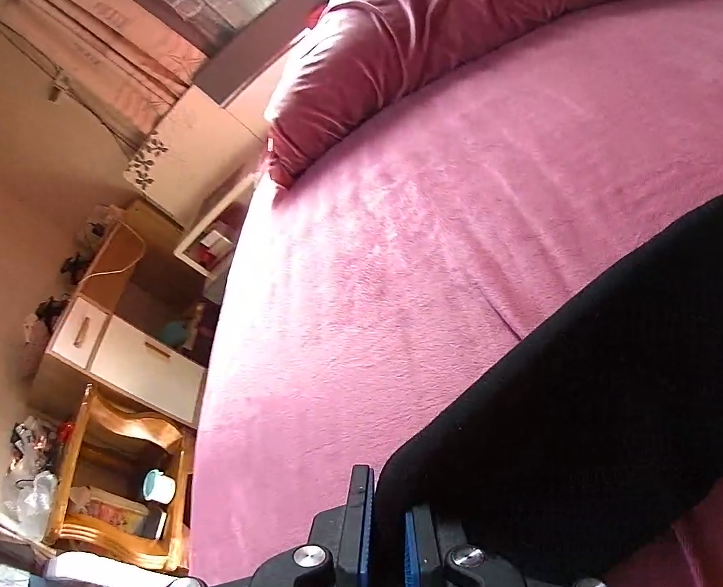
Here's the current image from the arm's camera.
How much farther than the surface at (580, 236) is the bed at (453, 207) from the camera? Round it. Tell me briefly.
Answer: Close to 13 cm.
Is distance camera to the surface at (177, 561) smaller than 48 cm?
Answer: No
Work out how far the pants at (650, 371) is from the camera's viewpoint. Round it. Tell me briefly.
Answer: Close to 12 cm.
Measure how far the surface at (177, 561) and the bed at (453, 207) are from each other. Round it. Tell me briefly.
Answer: Around 125 cm, point to point.
Estimate, in the real 3D scene, the distance from the pants at (650, 371) to the surface at (56, 327). Round it. Tell me briefly.
Answer: I'd say 156 cm.
camera to the surface at (130, 148) distance pls
Round it. Tell me briefly.
Answer: Its depth is about 159 cm.
Say how much deeper the surface at (56, 327) sits than the surface at (592, 190). Round it. Tell me briefly.
Answer: Close to 81 cm.
How far does the surface at (246, 188) lie from the point of view of this shot? Round it. Tell me briefly.
Answer: It's about 144 cm away.
